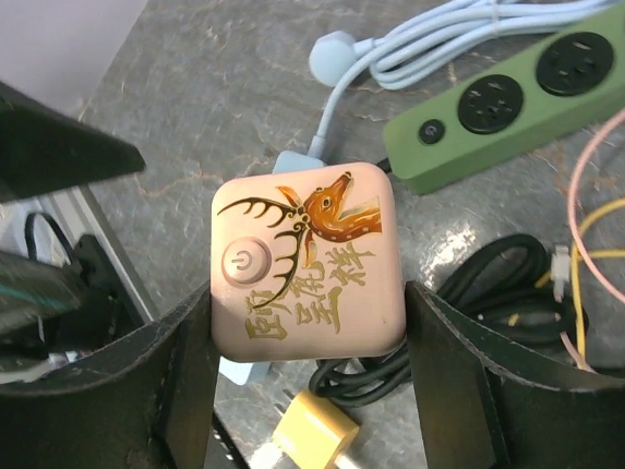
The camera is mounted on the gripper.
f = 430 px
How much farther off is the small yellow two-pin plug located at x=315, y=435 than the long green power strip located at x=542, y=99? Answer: about 47 mm
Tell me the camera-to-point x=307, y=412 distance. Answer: about 278 mm
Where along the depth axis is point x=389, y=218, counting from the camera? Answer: about 119 mm
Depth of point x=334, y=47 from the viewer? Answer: about 299 mm
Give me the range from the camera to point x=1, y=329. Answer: about 135 mm
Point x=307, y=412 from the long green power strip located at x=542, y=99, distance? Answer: about 234 mm
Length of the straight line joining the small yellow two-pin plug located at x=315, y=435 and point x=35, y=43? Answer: about 542 mm
